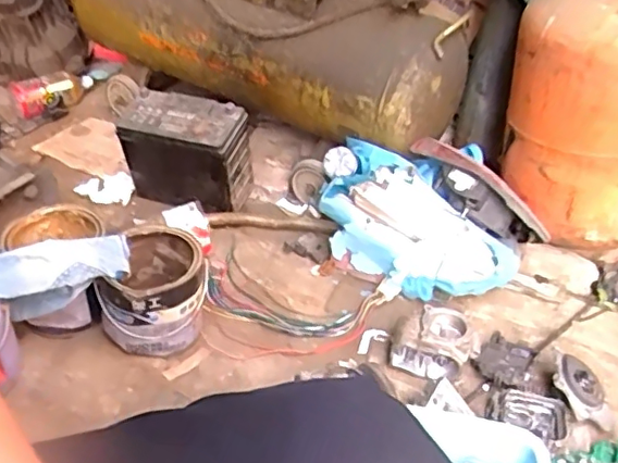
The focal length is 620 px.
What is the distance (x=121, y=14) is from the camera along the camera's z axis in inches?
57.28

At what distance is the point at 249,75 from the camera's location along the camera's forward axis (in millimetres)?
1320

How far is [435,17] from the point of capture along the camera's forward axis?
3.962ft

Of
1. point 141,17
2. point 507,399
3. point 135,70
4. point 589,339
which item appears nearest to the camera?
point 507,399

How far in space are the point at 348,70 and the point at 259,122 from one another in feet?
1.47

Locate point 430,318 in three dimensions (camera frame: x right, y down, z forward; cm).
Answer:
(19.2, 14.0, 99.2)

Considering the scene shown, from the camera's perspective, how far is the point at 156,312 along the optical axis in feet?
2.96

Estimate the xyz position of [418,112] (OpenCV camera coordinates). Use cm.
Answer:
(20.3, -22.3, 117.3)

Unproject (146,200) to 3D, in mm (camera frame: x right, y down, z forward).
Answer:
(-354, -67, 1316)

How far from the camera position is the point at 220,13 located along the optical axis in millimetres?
1314

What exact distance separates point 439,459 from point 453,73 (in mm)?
1011

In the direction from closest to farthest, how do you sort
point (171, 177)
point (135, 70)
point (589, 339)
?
point (589, 339)
point (171, 177)
point (135, 70)

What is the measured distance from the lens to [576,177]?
107.3cm

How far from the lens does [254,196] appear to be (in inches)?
54.01

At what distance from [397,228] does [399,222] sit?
12mm

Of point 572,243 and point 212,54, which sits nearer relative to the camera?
point 572,243

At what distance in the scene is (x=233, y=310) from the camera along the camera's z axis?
106.8 cm

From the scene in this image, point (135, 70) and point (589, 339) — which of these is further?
point (135, 70)

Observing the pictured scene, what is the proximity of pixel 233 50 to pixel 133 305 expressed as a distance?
66.6 cm

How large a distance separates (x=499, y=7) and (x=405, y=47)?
8.63 inches

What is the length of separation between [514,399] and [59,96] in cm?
134.2

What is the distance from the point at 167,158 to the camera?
1.20 m
